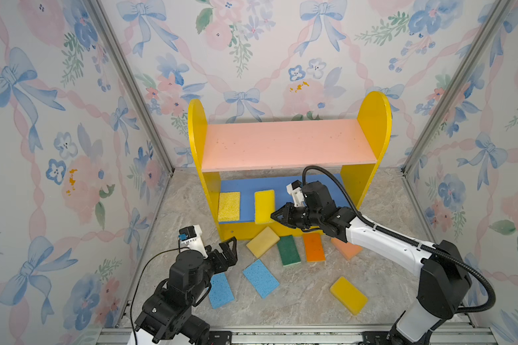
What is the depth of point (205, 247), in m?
0.723
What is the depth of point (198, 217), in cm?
105.6
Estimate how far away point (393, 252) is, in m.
0.515
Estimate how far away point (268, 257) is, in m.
0.940
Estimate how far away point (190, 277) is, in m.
0.517
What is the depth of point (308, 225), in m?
0.711
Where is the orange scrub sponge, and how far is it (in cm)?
(314, 244), 96.2 cm
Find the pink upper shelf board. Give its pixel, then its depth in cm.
(347, 148), 88.6 cm
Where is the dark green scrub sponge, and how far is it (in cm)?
(286, 246), 94.6 cm
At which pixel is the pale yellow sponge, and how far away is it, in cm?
(266, 238), 96.1 cm
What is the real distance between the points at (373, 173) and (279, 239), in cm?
42.2
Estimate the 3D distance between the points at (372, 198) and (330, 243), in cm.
31.8
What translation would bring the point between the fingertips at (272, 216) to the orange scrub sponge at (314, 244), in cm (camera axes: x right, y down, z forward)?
16.1, 12.4, 14.8
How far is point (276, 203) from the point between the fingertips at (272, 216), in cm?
4.6
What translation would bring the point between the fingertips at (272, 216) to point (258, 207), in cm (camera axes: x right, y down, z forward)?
-4.8, -2.6, 2.3
